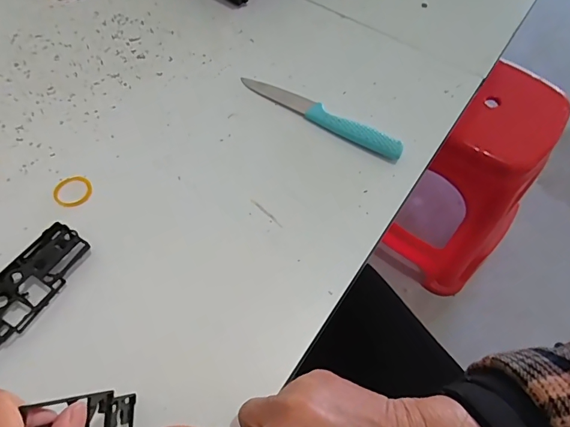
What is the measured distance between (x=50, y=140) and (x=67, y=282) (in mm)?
154

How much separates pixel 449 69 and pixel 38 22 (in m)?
0.476

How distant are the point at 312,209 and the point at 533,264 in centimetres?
111.7

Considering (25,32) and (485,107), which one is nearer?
(25,32)

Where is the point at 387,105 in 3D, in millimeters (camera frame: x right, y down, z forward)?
(108, -113, 447)

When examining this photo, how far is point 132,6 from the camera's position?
515 mm

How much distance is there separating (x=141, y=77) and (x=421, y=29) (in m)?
0.333

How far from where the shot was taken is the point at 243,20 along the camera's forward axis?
1.669 feet

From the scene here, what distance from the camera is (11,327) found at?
31.2 centimetres

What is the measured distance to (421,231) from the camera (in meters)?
1.366

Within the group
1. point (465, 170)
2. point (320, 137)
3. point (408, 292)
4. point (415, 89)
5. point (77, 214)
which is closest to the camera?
point (77, 214)

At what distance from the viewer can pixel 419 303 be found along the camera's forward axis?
3.766 feet

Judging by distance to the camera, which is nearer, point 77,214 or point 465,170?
point 77,214

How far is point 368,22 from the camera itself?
51.8 centimetres

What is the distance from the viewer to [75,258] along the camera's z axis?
0.341 meters

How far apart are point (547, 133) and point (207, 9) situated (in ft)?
2.217

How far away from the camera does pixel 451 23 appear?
1.703 ft

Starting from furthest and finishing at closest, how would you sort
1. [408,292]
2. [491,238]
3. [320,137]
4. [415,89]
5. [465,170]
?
[408,292] → [491,238] → [465,170] → [415,89] → [320,137]

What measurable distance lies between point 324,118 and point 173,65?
0.182 metres

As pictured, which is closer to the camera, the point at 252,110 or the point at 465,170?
the point at 252,110

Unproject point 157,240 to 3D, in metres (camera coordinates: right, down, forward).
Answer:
(-0.114, 0.024, 0.378)

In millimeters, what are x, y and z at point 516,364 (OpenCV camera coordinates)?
(147, 95, 269)

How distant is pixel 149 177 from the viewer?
393 mm
